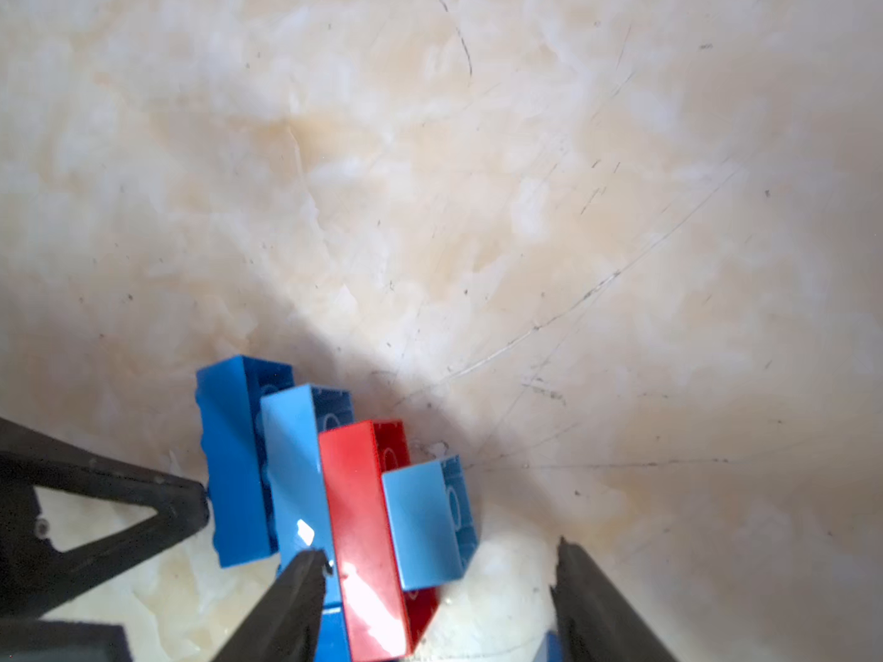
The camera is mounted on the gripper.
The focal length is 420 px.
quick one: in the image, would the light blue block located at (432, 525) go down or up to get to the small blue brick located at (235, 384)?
up
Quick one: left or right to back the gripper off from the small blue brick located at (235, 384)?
right
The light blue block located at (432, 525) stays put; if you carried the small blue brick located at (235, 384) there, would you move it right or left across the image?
right
